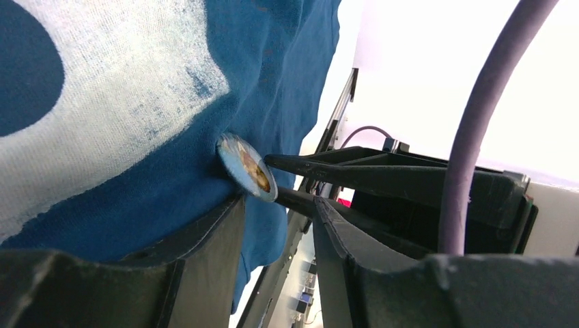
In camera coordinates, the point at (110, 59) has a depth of 76 mm.
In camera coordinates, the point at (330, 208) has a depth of 119 mm.
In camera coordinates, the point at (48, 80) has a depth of 63 mm.
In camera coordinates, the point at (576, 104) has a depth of 573 mm.
